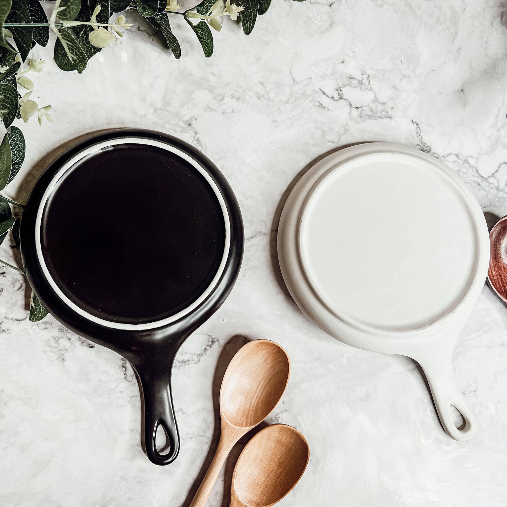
What does the black dish handle seen at (159, 412) measure across?
=> approx. 2.3 cm
What length does the white skillet-shaped dish seen at (389, 258) have?
=> approx. 24.8 cm
What would the black skillet-shaped dish seen at (134, 253) measure tip to tip?
=> approx. 25.2 cm
Would the black skillet-shaped dish seen at (134, 253) make it through a 7.8 cm-wide passage?
=> no
Width across the white skillet-shaped dish seen at (389, 258), please.
=> approx. 16.4 cm
